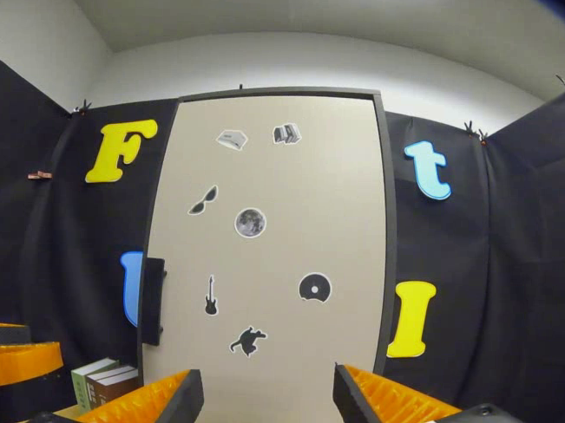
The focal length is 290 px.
Question: Which of the point at column 232, row 185 and the point at column 289, row 374 is at the front, depth-wise?
Answer: Should be the point at column 289, row 374.

Question: Which of the cabinet door at column 273, row 289 and the point at column 237, row 125 is at the front, depth-wise?
Answer: Should be the cabinet door at column 273, row 289.

Question: Which of the point at column 410, row 95 and the point at column 314, row 155 is at the front, depth-wise?
Answer: Should be the point at column 314, row 155.

Question: What distance is there between the black handle at column 152, row 301 and the cabinet door at column 273, row 289? (in cm)
Answer: I get 17.2 centimetres.

Question: Find the distance between the point at column 237, row 125 and the point at column 410, row 95. (in cm)
Answer: approx 107.3 centimetres

Question: What depth would a depth sensor at the camera report for the point at column 241, row 237? (in cm)
Answer: Close to 36.0 centimetres.

Question: Estimate the true distance between the point at column 241, row 237 and the point at column 314, row 155. (in cm)
Answer: Estimated: 16.8 centimetres.

